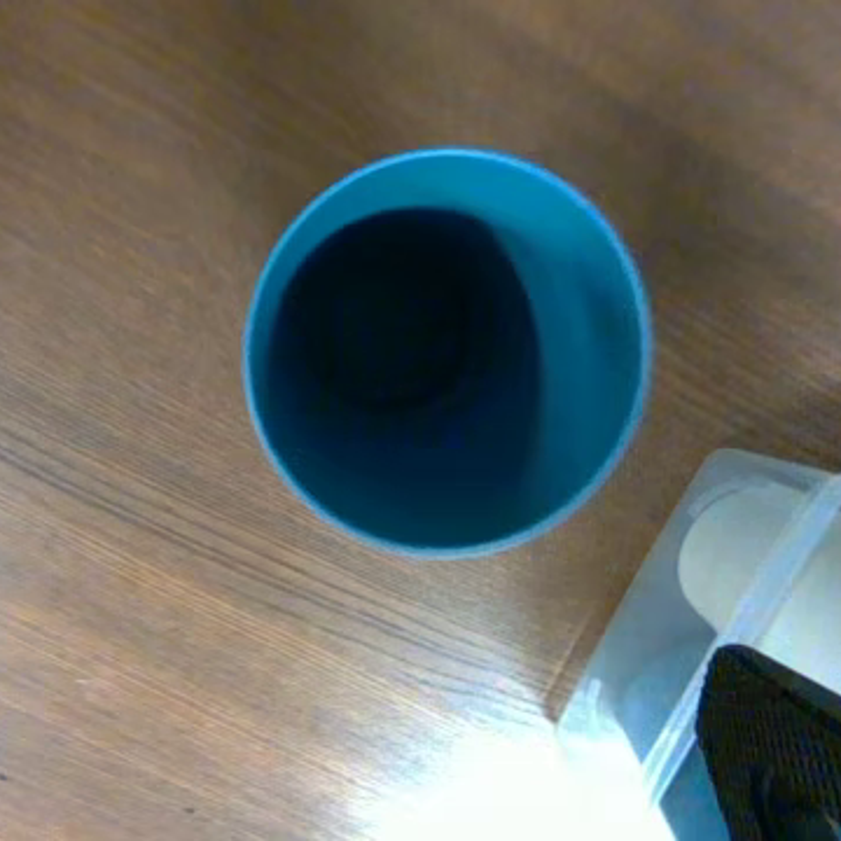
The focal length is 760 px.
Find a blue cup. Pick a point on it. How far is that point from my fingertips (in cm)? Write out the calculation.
Where the fingertips would meet: at (337, 690), depth ≈ 9.5 cm
Blue cup: at (449, 339), depth ≈ 33.2 cm
Ahead = object depth − fingertip depth = 33.2 − 9.5 = 23.7 cm
Right of the fingertips ≈ 4.6 cm
Down from the fingertips ≈ -7.0 cm
Straight-line distance = √(ahead² + right² + down²) = √(23.7² + 4.6² + (-7.0)²) = 25.1 cm
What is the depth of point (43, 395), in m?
0.33
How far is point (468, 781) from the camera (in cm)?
37.2
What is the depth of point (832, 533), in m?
0.27
